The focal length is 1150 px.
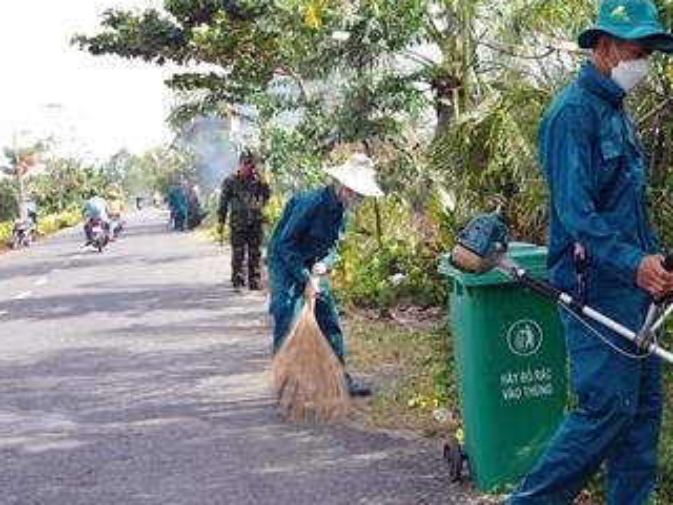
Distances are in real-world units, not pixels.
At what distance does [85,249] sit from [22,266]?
198 inches

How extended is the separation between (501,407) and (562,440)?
0.88 meters

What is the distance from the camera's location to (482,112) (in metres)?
8.37

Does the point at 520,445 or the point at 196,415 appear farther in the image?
the point at 196,415

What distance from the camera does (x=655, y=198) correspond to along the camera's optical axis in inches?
254

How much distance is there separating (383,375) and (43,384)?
295 cm

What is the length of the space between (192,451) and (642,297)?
11.3ft

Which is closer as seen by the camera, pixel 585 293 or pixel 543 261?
pixel 585 293

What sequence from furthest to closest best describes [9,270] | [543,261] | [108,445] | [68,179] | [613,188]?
[68,179] > [9,270] > [108,445] > [543,261] > [613,188]

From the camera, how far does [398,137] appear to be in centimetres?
1326

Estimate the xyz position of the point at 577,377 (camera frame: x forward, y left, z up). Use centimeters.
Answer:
(418, -88, -46)

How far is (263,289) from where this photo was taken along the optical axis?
52.7 feet

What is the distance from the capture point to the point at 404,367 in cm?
882

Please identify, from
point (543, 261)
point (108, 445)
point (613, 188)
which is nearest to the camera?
point (613, 188)

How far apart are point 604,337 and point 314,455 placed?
2.73 metres

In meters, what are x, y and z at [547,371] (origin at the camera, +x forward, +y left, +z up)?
(5.13, -0.95, -0.53)

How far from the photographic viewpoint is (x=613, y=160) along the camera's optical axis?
4116mm

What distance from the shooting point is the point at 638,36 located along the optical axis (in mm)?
4141

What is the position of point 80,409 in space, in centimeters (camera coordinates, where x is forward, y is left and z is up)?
(840, 184, -113)

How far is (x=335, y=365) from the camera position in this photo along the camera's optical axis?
24.3 ft

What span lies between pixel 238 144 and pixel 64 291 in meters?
4.03

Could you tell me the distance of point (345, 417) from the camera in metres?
7.30
